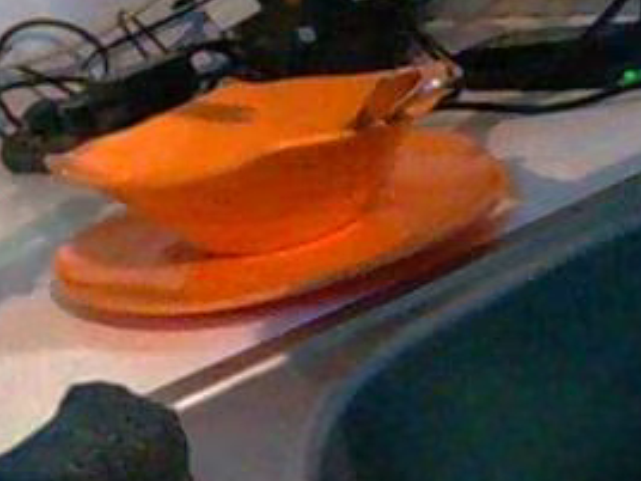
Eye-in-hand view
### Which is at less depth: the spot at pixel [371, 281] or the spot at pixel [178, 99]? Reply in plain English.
Measured from the camera, the closer of the spot at pixel [371, 281] and the spot at pixel [178, 99] is the spot at pixel [371, 281].

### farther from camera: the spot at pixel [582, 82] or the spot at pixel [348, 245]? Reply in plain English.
Out of the spot at pixel [582, 82] and the spot at pixel [348, 245], the one further from the camera is the spot at pixel [582, 82].

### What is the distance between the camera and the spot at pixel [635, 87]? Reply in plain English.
Along the camera's viewing axis, the spot at pixel [635, 87] is 0.596 metres out.

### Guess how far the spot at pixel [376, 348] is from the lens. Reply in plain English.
The camera sees the spot at pixel [376, 348] at a depth of 0.361 metres.

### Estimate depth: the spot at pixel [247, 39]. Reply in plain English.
In this image, the depth of the spot at pixel [247, 39] is roughly 0.849 metres.

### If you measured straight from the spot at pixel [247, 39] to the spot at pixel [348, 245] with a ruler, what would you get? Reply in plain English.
The estimated distance from the spot at pixel [348, 245] to the spot at pixel [247, 39] is 0.445 metres.

